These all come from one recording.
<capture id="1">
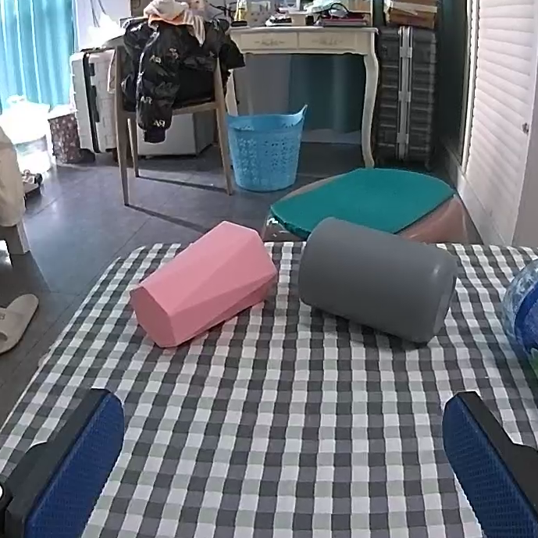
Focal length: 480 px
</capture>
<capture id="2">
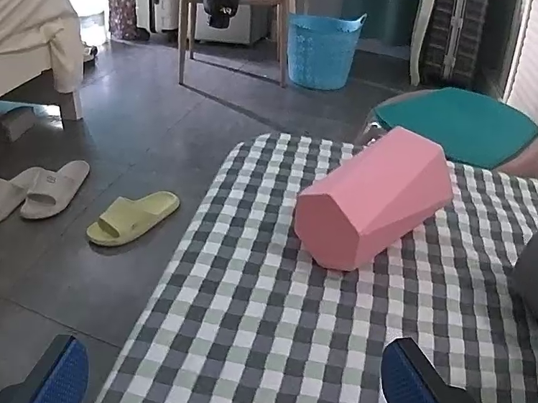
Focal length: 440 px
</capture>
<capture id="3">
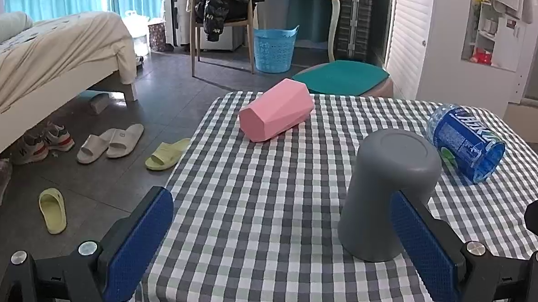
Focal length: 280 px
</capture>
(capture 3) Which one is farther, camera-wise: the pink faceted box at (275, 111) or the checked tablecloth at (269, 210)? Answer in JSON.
{"result": "pink faceted box"}
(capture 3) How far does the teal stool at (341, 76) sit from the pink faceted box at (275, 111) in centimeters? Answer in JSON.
{"result_cm": 43.3}
